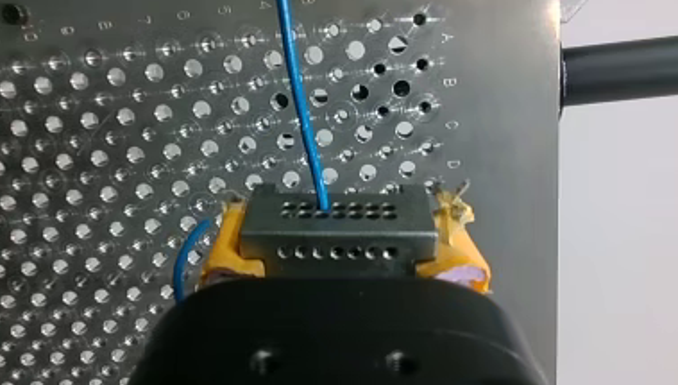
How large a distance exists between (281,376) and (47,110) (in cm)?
26.1

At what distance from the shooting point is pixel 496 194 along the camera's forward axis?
273 mm

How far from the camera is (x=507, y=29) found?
24.7 cm

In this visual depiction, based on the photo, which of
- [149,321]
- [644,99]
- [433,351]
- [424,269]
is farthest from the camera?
[149,321]

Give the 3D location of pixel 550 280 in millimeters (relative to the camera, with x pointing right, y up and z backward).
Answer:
(112, -46, -285)

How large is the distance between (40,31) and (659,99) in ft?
1.047

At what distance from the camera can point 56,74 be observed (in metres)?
0.273

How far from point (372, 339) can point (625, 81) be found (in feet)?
0.842

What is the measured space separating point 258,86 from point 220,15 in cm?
3.7

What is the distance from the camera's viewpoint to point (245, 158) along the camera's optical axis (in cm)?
27.8

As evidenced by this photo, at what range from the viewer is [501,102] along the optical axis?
258 mm

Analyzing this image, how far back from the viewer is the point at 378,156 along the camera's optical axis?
27.1 cm

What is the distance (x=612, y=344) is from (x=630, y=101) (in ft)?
0.494

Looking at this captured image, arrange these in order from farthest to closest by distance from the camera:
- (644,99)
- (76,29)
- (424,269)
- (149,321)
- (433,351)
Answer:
(149,321) > (644,99) > (76,29) > (424,269) > (433,351)

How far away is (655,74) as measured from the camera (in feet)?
0.897

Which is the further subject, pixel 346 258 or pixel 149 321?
pixel 149 321

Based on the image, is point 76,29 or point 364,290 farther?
point 76,29

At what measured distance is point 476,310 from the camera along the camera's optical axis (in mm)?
83

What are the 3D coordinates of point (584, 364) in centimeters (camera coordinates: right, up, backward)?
(15.2, -10.6, -33.5)

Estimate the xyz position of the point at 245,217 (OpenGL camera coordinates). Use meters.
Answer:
(-0.021, -0.006, -0.123)

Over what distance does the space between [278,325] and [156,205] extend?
0.755 ft

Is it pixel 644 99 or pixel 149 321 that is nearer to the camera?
pixel 644 99

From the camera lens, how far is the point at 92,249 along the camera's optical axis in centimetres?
30.4
